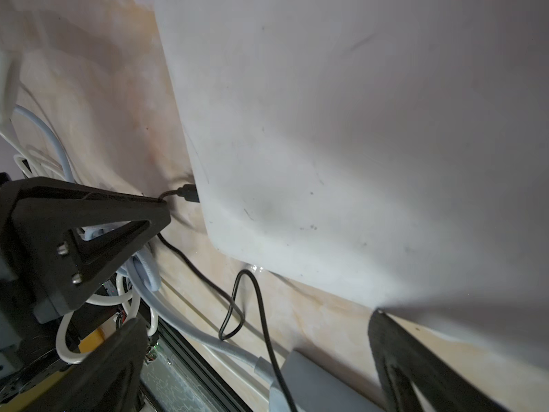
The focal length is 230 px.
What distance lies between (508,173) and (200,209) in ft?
0.475

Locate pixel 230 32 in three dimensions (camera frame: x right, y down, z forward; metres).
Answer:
(-0.016, -0.059, 0.082)

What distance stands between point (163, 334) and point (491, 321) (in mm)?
350

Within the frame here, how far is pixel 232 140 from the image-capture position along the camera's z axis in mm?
101

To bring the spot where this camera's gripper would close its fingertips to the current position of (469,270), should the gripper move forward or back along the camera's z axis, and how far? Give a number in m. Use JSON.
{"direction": "back", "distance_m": 0.022}

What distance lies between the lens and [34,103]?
9.88 inches

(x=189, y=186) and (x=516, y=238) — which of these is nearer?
(x=516, y=238)

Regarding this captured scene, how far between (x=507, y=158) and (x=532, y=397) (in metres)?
0.093

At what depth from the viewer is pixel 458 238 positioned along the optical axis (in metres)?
0.073

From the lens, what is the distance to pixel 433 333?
10.5 centimetres

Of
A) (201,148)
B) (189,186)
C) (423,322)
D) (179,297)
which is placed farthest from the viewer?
(179,297)

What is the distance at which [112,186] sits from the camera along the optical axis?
0.220 metres

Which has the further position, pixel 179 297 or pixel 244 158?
pixel 179 297

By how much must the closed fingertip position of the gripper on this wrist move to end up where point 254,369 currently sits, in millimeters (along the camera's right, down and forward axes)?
(-8, 60, 70)

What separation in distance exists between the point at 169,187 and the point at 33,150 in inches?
13.21

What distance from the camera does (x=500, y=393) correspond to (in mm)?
101

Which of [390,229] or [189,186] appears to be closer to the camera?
[390,229]

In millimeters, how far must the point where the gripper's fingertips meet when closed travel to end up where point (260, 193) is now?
54

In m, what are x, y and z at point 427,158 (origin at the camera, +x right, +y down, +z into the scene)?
(0.043, -0.013, 0.068)

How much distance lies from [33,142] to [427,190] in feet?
1.538

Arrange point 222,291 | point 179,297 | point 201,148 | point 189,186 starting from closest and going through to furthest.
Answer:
point 201,148 < point 189,186 < point 222,291 < point 179,297

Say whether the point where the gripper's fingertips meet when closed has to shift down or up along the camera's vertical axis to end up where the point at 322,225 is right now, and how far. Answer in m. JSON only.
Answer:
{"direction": "up", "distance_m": 0.041}

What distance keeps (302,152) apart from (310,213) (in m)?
0.023

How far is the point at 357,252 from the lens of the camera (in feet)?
0.301

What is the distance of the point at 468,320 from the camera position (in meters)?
0.081

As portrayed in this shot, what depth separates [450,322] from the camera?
0.084 metres

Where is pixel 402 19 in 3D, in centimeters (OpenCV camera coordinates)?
(3.2, -4.4, 5.9)
